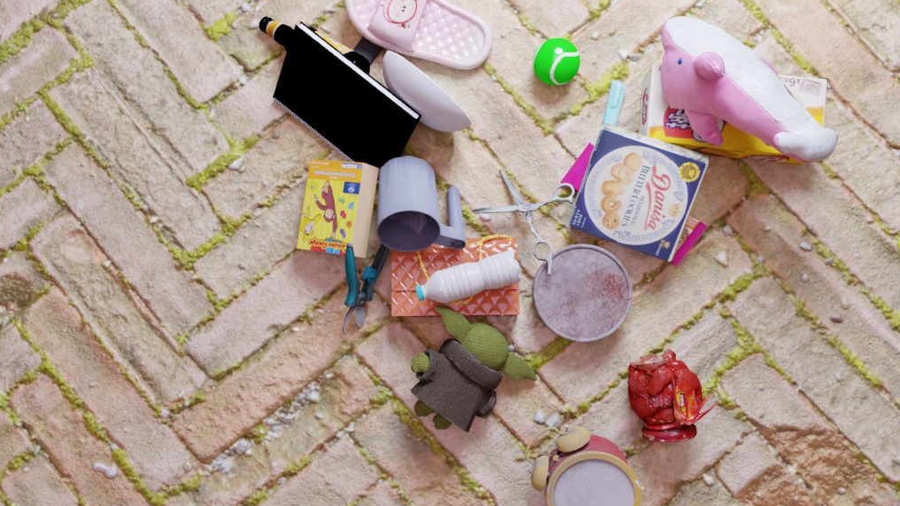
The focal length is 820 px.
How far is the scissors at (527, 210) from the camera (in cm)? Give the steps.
Opposite edges: (499, 169), (575, 193)
Actual size parallel to the image plane ≈ 10.9 cm
Size in the image = √((575 − 499)² + (193 − 169)²) = 80 px
Distance = focal length × actual size / size in the image = 820 × 10.9 / 80 = 111.7 cm
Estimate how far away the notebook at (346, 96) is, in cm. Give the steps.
Opposite edges: (273, 35), (407, 143)
Actual size parallel to the image plane ≈ 23.6 cm
Size in the image = √((407 − 273)² + (143 − 35)²) = 172 px
Distance = focal length × actual size / size in the image = 820 × 23.6 / 172 = 112.5 cm
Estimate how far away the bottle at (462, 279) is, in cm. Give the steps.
Opposite edges: (417, 294), (519, 264)
Actual size parallel to the image plane ≈ 13.9 cm
Size in the image = √((519 − 417)² + (294 − 264)²) = 106 px
Distance = focal length × actual size / size in the image = 820 × 13.9 / 106 = 107.5 cm
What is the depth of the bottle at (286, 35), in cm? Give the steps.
Opposite edges: (258, 24), (370, 61)
Actual size parallel to the image plane ≈ 16.7 cm
Size in the image = √((370 − 258)² + (61 − 24)²) = 118 px
Distance = focal length × actual size / size in the image = 820 × 16.7 / 118 = 116.1 cm
